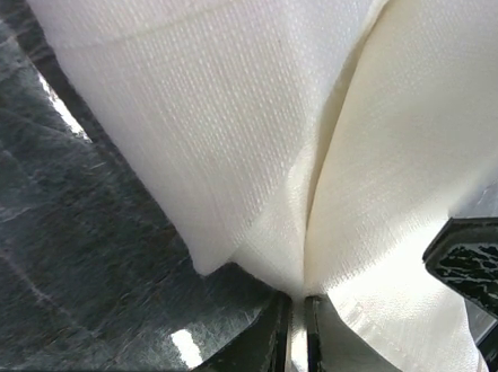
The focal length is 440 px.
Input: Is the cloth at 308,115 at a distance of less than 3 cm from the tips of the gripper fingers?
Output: No.
